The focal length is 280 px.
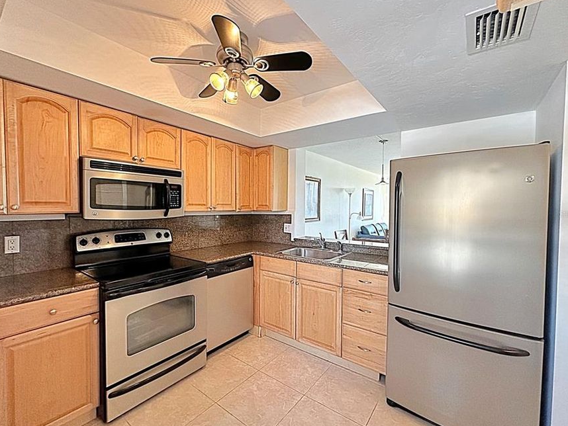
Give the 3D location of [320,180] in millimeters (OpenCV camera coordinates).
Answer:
(699, -639, 5407)

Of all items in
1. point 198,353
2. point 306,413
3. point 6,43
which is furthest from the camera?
point 198,353

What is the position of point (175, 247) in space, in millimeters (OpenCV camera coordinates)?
(-1125, 354, 2838)

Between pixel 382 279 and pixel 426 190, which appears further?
pixel 382 279

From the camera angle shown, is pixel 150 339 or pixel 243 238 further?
pixel 243 238

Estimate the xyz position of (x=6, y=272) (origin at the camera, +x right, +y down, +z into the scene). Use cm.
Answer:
(-183, 39, 178)

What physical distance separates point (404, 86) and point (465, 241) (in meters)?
0.98

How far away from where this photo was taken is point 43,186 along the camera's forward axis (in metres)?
1.71

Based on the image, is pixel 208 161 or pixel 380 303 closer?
pixel 380 303

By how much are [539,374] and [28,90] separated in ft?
10.7

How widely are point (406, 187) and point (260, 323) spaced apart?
79.9 inches

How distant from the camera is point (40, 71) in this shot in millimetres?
1456

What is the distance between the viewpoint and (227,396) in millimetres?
2029

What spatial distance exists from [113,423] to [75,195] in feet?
4.96

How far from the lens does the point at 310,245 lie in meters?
3.23

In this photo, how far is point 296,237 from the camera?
3.39m

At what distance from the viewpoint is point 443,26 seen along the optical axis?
3.64ft

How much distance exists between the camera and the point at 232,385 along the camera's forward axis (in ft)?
7.08

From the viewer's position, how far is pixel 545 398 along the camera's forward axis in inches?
60.6

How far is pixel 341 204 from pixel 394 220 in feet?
14.9

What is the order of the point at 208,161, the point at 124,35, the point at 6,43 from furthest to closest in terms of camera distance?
the point at 208,161
the point at 124,35
the point at 6,43

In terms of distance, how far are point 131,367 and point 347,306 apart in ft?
5.49

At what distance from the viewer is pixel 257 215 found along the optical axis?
3712 millimetres
